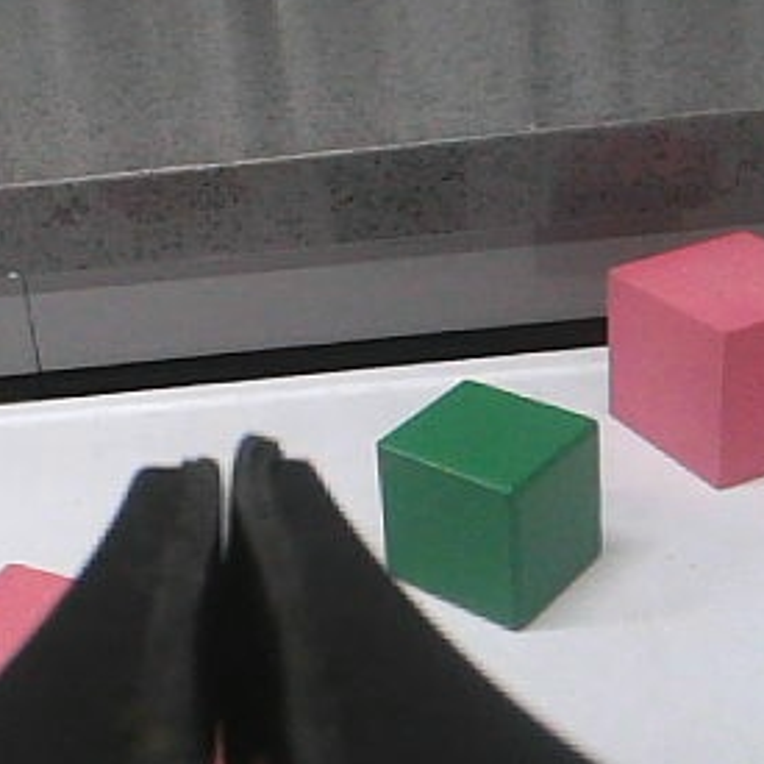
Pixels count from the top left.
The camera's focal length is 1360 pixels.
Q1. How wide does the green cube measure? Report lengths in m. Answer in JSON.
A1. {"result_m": 0.067}

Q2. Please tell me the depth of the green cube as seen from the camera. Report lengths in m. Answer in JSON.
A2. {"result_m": 0.392}

